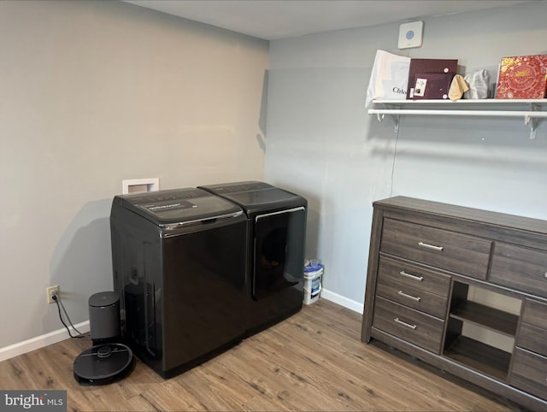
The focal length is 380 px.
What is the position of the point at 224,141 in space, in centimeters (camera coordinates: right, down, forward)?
(-43, -57, 330)

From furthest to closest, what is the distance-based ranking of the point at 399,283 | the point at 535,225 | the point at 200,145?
the point at 200,145 → the point at 399,283 → the point at 535,225

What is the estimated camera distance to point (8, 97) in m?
2.13

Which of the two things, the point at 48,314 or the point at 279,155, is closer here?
the point at 48,314

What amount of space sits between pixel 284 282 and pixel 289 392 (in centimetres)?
86

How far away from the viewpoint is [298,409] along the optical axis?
2.05m

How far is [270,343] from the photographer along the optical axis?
2.66m

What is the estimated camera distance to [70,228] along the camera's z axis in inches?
97.6

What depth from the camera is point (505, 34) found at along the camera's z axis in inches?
87.9

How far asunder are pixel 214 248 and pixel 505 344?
1.97 meters

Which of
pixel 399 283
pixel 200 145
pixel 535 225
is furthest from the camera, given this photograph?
pixel 200 145

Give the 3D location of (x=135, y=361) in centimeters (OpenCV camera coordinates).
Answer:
(-87, 98, 238)

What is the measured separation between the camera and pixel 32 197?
2289 mm

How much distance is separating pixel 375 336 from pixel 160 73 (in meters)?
2.44

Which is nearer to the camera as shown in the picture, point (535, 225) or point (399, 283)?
point (535, 225)

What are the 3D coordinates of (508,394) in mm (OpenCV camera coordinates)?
(1303, 1047, 2096)

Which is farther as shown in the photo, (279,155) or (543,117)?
(279,155)

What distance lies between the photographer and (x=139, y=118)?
2711 millimetres

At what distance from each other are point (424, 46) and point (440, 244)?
4.42ft

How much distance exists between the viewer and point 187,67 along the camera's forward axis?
2918mm

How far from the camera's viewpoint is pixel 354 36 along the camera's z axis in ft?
9.57

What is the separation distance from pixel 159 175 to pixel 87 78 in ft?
2.68

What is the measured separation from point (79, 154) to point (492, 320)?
9.10ft
